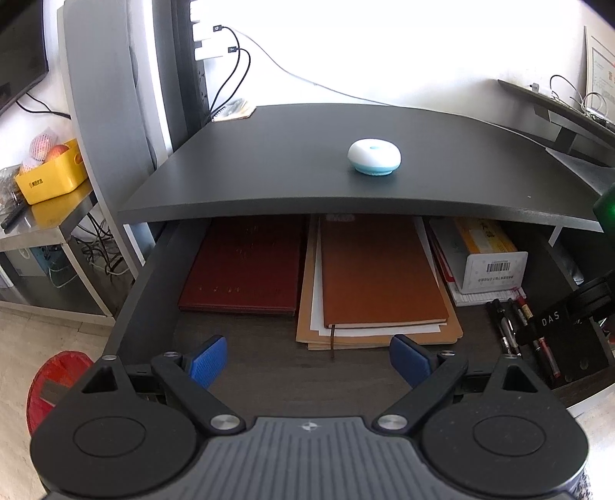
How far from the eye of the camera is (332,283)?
0.346 metres

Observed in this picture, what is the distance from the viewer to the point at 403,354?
124 mm

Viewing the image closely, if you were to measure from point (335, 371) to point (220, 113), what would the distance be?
533 millimetres

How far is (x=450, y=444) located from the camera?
48mm

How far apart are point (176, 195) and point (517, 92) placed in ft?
2.403

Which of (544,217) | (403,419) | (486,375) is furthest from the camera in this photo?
(544,217)

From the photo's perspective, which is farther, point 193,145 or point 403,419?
point 193,145

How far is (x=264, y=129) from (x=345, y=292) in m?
0.300

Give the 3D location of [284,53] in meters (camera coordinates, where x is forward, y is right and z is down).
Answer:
(0.500, -0.060, -0.482)

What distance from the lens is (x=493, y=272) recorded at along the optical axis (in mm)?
325

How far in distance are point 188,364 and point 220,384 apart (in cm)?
19.8

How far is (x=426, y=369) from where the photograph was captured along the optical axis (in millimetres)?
99

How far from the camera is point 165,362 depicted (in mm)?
87

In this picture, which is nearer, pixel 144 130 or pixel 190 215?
pixel 190 215

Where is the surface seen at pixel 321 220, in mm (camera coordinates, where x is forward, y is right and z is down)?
(428, 16, -75)

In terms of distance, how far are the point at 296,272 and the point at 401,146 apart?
0.753ft

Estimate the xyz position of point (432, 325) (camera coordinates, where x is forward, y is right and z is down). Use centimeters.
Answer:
(30.7, 14.2, 6.4)

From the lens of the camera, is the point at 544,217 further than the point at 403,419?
Yes

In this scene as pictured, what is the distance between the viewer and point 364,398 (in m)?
0.260

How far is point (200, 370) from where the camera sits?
0.105m

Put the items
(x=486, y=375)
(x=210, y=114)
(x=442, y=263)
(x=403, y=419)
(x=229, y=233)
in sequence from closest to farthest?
(x=403, y=419) → (x=486, y=375) → (x=442, y=263) → (x=229, y=233) → (x=210, y=114)

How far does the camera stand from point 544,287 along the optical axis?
0.946ft

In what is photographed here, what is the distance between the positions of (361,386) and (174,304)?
0.236 m
